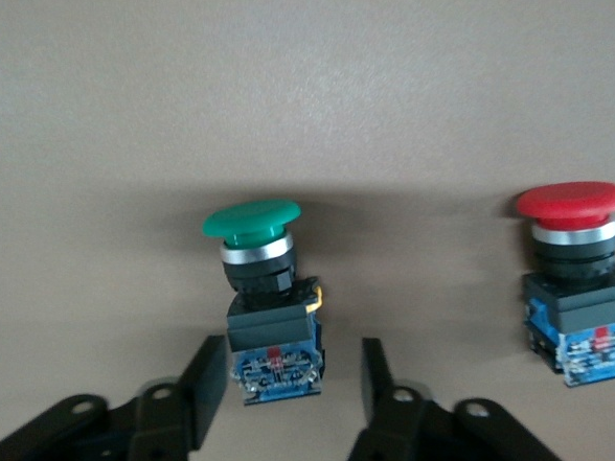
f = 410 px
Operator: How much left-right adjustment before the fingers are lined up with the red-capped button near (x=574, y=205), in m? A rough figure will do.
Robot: Right 0.11 metres
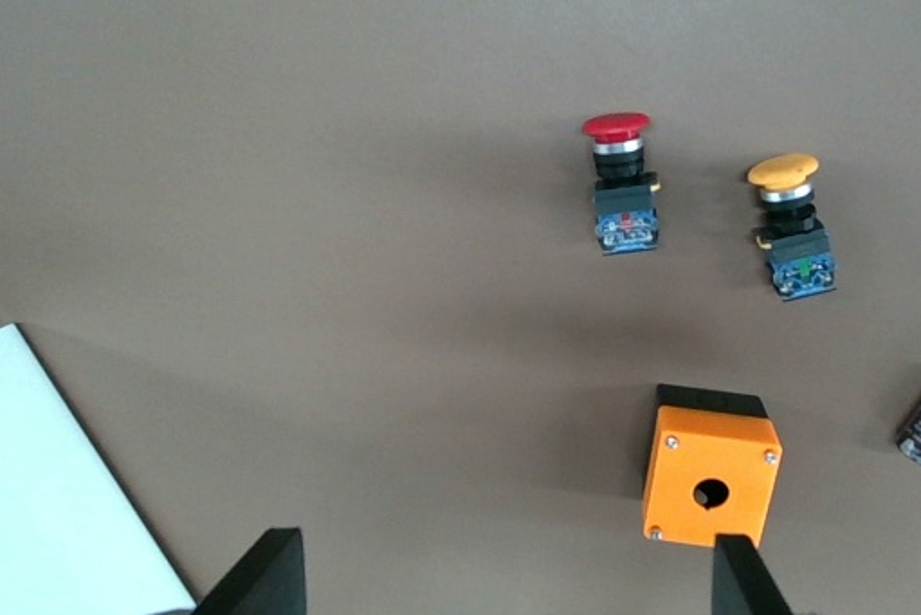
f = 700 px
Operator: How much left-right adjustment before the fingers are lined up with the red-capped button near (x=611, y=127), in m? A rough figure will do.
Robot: Right 0.04 metres
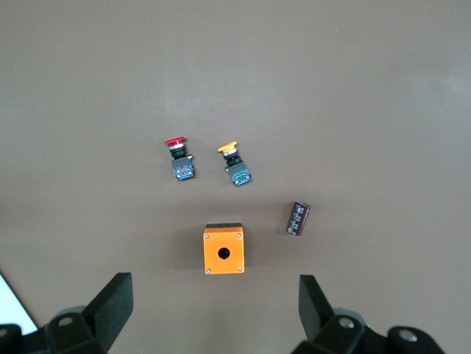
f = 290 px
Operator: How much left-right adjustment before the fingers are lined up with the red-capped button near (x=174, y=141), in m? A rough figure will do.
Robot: Left 0.10 metres
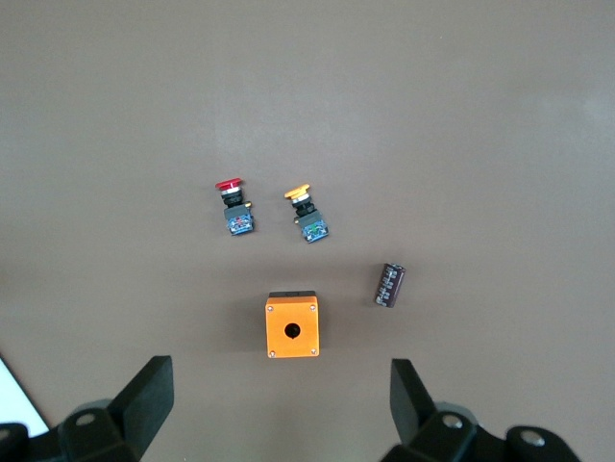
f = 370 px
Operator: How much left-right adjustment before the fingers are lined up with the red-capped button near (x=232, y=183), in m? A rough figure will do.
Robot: Left 0.09 metres
